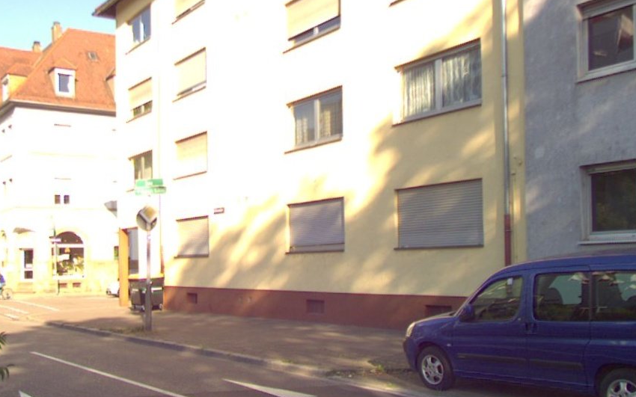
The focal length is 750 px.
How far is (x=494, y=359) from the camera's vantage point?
9.43 metres

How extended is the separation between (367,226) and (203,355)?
5560mm

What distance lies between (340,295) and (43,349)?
24.7ft

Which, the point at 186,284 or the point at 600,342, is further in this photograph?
the point at 186,284

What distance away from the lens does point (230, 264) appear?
23.1 metres

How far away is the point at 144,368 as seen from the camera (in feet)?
39.6

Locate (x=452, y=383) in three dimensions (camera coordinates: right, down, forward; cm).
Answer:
(174, 238, 1015)

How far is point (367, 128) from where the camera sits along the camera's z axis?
724 inches

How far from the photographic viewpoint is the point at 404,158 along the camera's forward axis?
1734cm

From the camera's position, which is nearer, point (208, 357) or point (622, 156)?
point (622, 156)

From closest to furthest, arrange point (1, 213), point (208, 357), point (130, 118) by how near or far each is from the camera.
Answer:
point (208, 357), point (130, 118), point (1, 213)

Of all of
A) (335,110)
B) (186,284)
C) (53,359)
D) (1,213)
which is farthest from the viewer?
(1,213)

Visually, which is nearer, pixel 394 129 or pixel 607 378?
pixel 607 378

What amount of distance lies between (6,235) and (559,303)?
1658 inches

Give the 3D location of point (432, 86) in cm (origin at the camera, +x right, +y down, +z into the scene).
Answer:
(242, -236, 1713)

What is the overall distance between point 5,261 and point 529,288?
137 feet

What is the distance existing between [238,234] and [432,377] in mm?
13116

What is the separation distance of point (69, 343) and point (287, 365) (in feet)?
23.0

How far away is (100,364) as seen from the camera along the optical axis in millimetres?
12317

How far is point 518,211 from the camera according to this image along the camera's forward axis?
14889mm

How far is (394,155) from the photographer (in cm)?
1759

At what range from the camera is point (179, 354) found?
15.0 meters

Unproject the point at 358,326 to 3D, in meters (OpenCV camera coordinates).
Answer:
(0.93, 3.01, 18.30)
